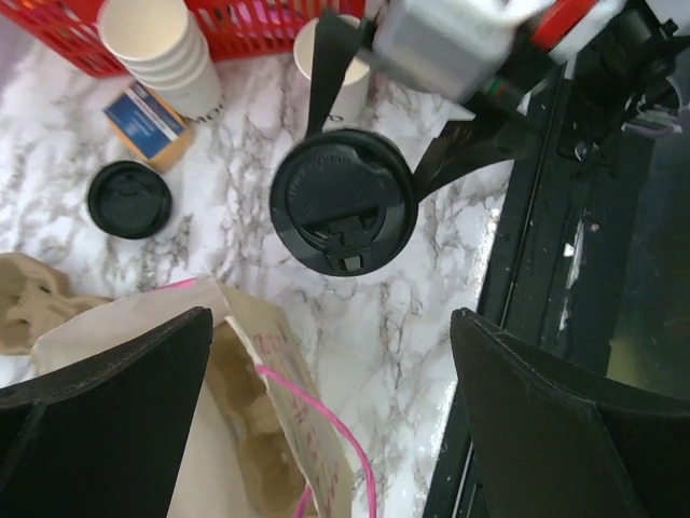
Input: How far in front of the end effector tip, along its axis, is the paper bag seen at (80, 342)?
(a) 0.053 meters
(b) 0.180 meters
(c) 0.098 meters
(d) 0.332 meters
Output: (a) 0.053 meters
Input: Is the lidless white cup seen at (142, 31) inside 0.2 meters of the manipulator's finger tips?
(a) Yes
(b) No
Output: (b) No
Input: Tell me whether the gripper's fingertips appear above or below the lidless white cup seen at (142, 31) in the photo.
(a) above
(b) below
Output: (b) below
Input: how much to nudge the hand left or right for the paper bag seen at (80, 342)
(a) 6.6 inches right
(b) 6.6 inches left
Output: (b) 6.6 inches left
